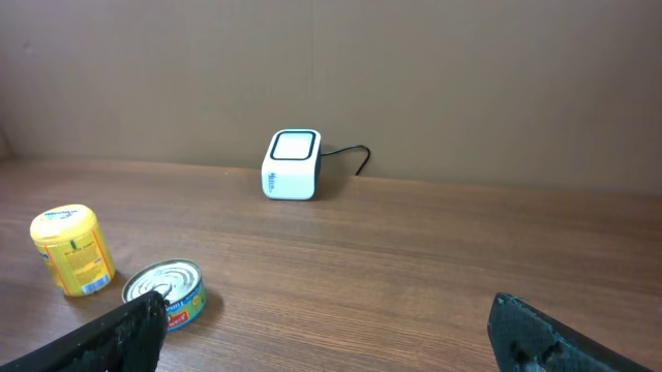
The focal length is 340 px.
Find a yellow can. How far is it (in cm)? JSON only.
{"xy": [65, 231], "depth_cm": 33.6}
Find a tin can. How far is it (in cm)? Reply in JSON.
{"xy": [171, 278], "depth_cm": 34.0}
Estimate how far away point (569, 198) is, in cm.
53.2
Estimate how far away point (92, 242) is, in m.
0.357
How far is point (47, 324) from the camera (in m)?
0.333
